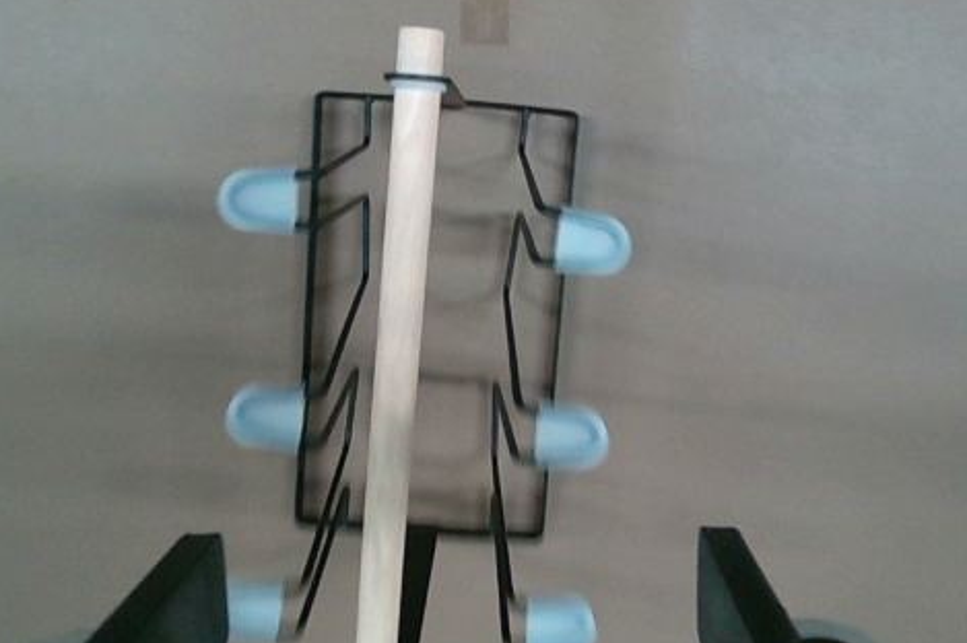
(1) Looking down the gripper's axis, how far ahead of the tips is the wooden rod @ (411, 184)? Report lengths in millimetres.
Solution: 72
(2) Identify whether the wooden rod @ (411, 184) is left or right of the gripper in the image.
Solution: left
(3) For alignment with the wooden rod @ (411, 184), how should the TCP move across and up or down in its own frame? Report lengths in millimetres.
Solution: left 20; up 73
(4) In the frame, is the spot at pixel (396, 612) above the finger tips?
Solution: no
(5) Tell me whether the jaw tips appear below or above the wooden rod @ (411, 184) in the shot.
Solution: below
